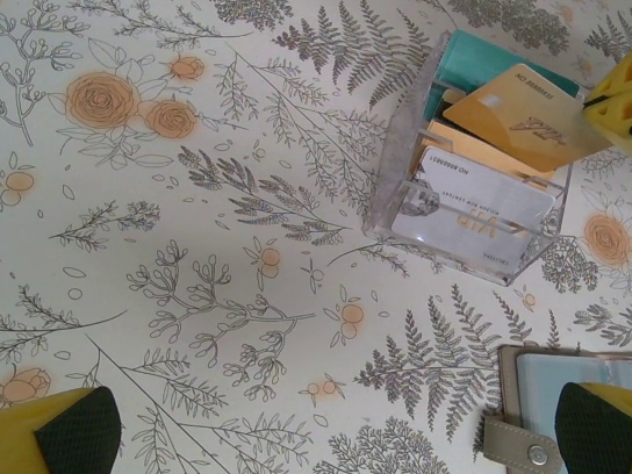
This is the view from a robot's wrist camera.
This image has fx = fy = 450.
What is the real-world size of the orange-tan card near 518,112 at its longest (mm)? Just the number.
74
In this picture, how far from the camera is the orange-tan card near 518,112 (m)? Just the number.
0.245
